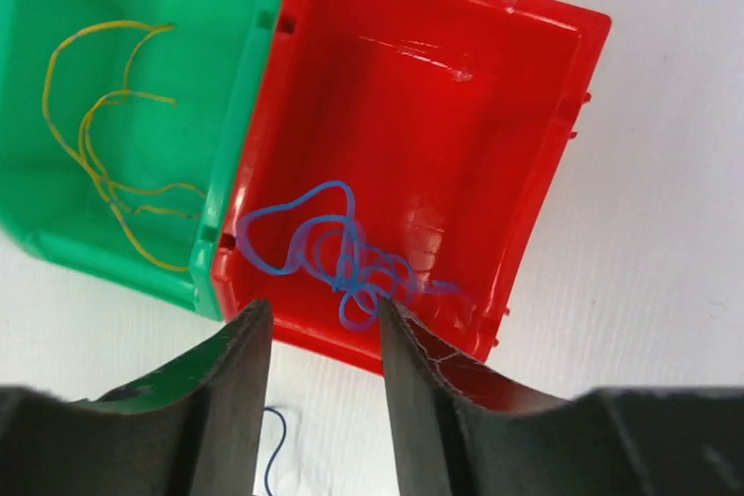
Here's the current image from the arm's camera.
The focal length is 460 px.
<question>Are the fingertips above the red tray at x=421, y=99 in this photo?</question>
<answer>No</answer>
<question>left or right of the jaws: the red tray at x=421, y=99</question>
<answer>Right</answer>
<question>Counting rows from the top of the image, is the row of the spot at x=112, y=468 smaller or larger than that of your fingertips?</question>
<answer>Larger</answer>
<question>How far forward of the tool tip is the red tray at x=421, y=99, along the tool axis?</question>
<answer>0.138 m</answer>
